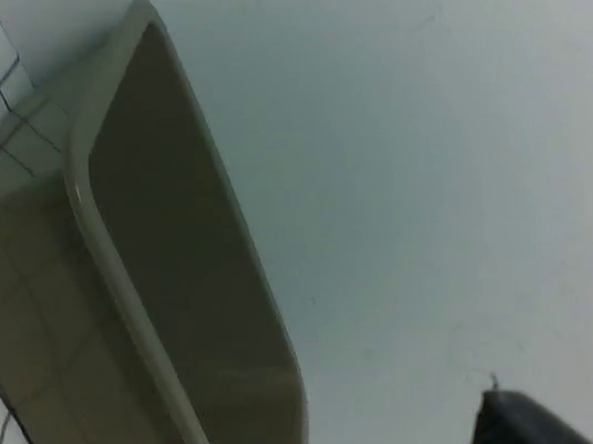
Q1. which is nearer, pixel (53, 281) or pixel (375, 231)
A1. Pixel (53, 281).

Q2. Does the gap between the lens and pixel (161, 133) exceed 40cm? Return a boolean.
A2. True

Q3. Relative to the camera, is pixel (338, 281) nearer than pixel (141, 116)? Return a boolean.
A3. False

